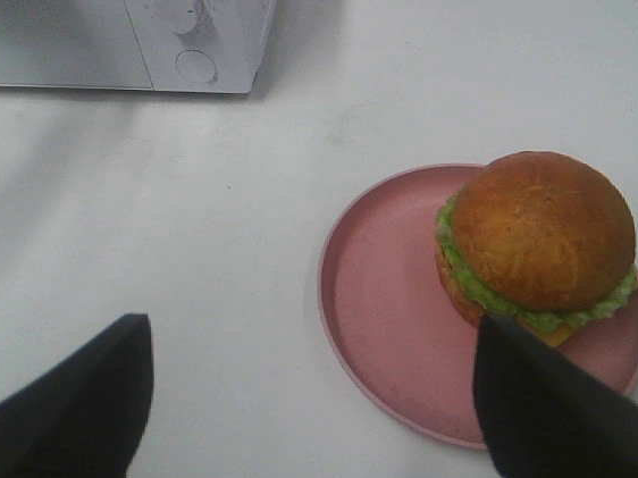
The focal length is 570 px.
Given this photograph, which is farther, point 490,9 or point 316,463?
point 490,9

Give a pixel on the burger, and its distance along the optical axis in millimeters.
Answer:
(539, 245), 310 millimeters

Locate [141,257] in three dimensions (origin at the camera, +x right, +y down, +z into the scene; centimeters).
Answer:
(-13.5, 1.4, 43.3)

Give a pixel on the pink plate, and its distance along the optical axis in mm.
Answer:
(384, 305), 393 mm

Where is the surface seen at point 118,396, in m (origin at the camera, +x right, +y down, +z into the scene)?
(-0.035, 0.027, 0.100)

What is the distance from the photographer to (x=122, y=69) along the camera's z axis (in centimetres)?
51.0

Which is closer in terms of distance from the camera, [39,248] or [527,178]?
[527,178]

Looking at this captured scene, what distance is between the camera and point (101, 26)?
1.555ft

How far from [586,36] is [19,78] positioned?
1.842 feet

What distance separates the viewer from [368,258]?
1.365ft

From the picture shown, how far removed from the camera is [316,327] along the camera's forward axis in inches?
15.40

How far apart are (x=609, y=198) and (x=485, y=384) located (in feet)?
0.773

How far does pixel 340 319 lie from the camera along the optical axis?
38.8 cm

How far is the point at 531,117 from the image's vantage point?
0.509 meters

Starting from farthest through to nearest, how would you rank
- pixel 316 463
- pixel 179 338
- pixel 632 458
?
pixel 179 338
pixel 316 463
pixel 632 458

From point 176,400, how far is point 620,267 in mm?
273

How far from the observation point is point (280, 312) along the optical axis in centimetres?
39.9

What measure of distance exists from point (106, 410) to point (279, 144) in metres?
0.419

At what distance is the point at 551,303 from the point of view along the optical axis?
32.1 cm
